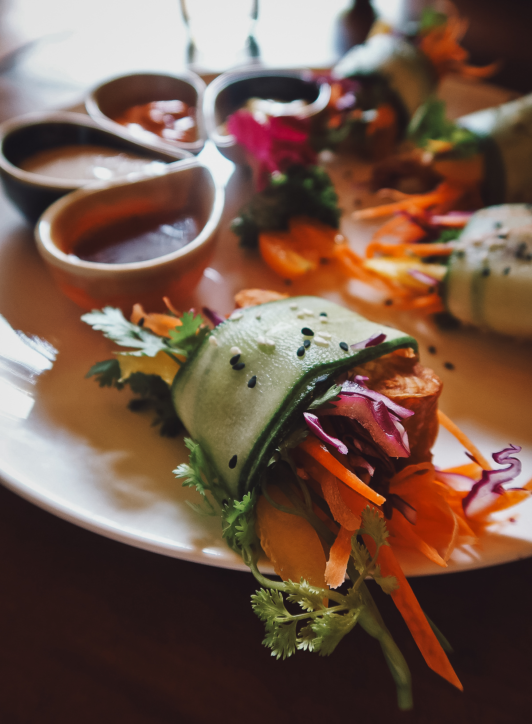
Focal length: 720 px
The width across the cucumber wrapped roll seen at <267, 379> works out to 3.6 centimeters.
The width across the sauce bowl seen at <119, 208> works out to 7.2 centimeters.
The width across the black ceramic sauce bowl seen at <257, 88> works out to 6.8 centimeters.
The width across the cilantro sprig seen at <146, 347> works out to 4.0 centimeters.
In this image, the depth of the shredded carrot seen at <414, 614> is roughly 19.0 centimeters.
